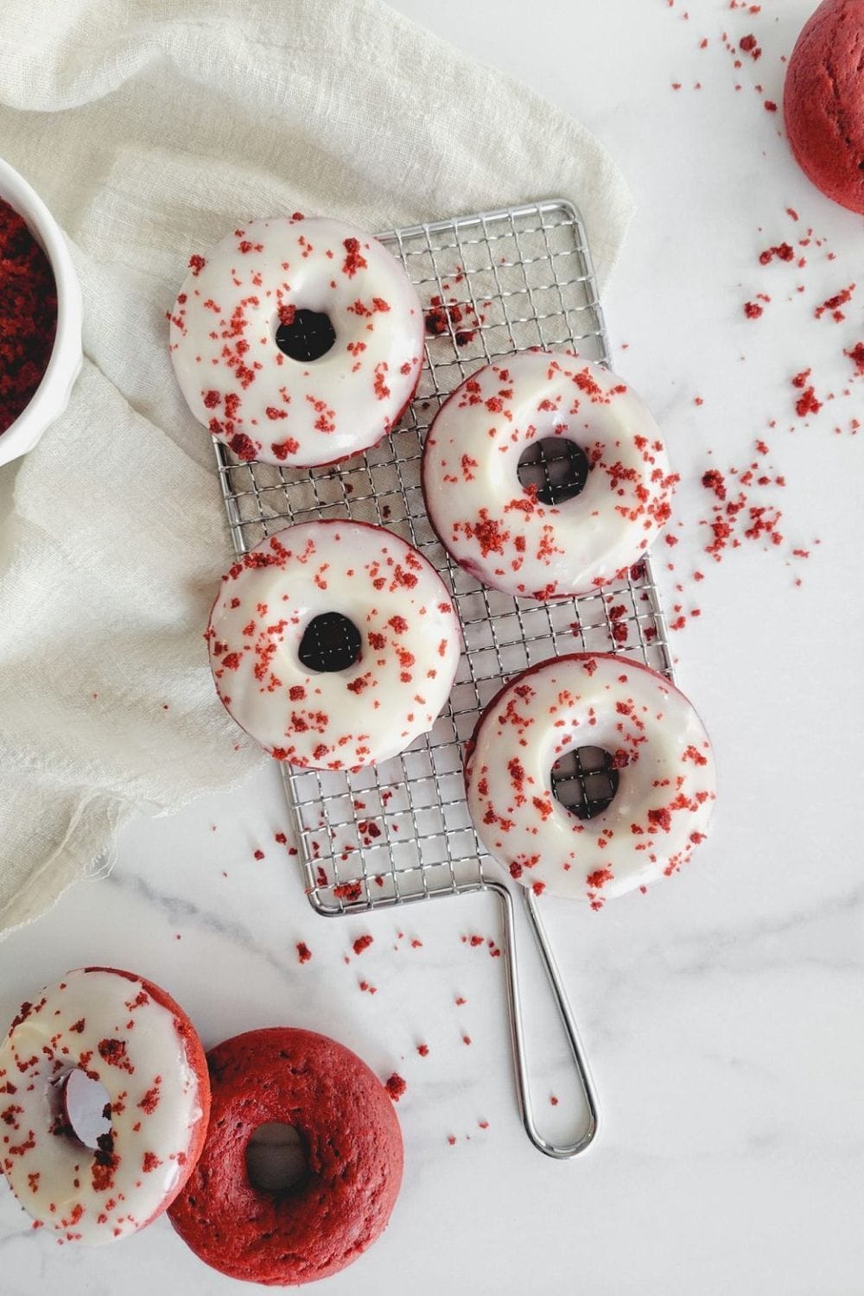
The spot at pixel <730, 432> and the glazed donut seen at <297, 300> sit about 14.4 cm from each other.
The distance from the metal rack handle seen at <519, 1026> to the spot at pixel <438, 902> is 4.7 cm.
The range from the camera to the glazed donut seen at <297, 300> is 47.7 cm.
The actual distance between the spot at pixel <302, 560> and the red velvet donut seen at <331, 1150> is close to 18.2 cm.
